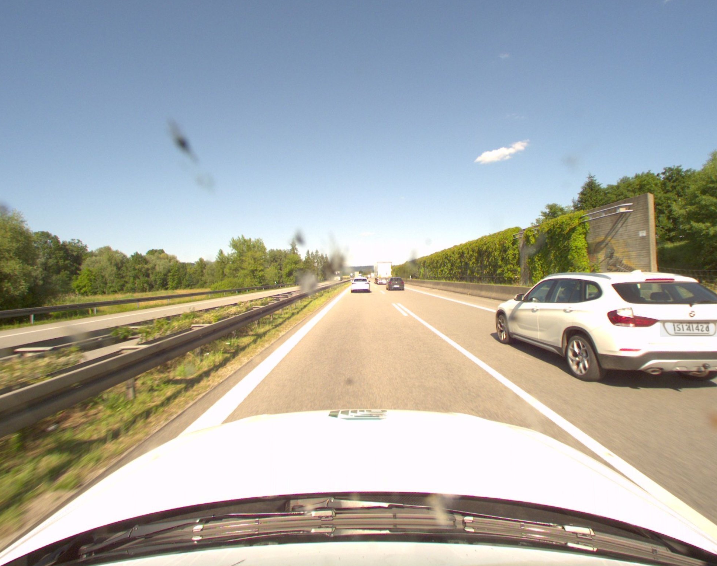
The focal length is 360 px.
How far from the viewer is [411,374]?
17.6ft

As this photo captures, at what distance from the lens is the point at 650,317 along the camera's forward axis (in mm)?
4041

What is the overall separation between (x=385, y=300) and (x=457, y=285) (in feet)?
42.1

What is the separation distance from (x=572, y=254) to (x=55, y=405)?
61.9 feet

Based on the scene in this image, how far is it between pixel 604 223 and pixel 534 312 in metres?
12.0

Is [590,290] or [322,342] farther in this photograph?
[322,342]

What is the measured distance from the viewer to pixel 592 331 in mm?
4828

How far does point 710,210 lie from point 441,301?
3028 cm

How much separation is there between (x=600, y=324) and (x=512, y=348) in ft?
8.67

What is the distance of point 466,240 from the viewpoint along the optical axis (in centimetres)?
3488

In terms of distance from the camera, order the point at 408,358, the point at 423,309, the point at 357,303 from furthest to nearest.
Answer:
the point at 357,303 > the point at 423,309 > the point at 408,358

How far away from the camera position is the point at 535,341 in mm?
6480

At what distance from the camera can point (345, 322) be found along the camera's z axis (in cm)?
1167

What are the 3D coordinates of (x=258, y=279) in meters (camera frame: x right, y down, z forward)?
(-16.63, -0.52, 59.36)

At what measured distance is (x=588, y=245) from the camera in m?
16.6

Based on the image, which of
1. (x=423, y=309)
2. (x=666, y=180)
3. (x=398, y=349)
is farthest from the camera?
(x=666, y=180)

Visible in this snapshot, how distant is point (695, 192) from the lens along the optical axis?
34994 mm

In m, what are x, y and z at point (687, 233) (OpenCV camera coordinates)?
(33.09, -4.91, 36.36)

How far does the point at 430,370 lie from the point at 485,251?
25.7 meters

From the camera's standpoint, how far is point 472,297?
23328 mm

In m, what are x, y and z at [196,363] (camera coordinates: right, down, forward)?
(-2.71, 1.32, 5.97)

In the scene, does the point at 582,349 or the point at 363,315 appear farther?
the point at 363,315

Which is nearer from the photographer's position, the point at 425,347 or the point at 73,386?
the point at 73,386
